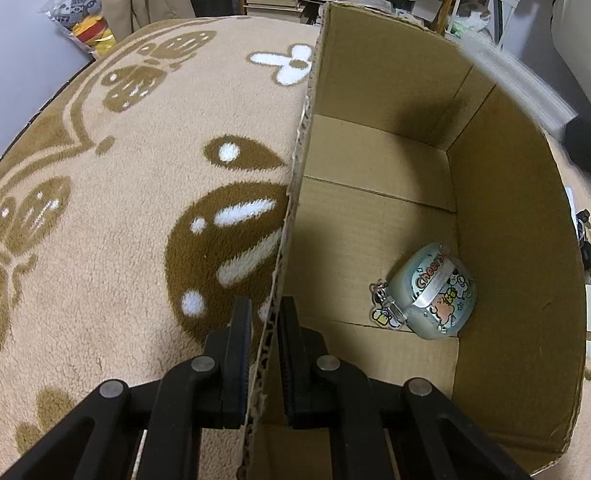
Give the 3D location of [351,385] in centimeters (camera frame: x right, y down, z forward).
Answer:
(1.5, 3.8, 7.1)

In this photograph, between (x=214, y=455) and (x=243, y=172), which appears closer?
(x=214, y=455)

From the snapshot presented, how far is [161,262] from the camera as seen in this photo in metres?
0.182

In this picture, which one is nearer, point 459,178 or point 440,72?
point 440,72

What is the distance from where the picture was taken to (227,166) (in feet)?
0.711

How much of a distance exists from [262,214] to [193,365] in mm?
138

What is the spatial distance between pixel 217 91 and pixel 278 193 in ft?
0.456

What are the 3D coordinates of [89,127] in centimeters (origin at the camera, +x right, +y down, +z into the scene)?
(-21.4, -11.9, 24.1)

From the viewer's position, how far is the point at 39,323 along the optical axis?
0.505ft

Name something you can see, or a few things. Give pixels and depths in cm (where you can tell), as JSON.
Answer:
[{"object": "small pale-green case", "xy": [437, 296], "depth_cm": 16.4}, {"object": "cardboard box", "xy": [518, 301]}]

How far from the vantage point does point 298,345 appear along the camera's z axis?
0.087 metres

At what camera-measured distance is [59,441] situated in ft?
0.130

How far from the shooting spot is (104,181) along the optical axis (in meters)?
0.207

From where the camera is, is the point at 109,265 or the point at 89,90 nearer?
the point at 109,265

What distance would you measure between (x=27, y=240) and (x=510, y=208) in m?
0.372

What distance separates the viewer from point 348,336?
0.577 feet

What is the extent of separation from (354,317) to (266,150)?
0.140 metres

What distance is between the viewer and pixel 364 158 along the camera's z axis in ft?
0.751
